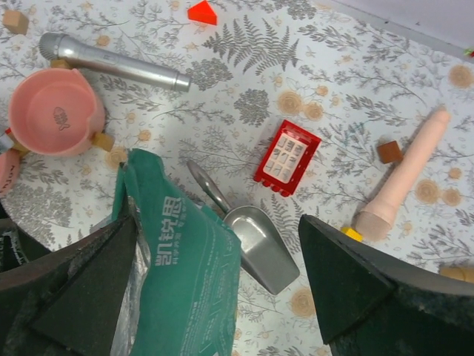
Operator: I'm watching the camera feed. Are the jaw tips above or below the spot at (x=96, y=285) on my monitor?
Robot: above
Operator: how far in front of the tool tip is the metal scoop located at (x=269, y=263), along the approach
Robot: 13.0cm
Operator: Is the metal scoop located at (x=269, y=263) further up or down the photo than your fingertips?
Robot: down
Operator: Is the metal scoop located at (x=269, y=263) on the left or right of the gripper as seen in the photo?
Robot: right
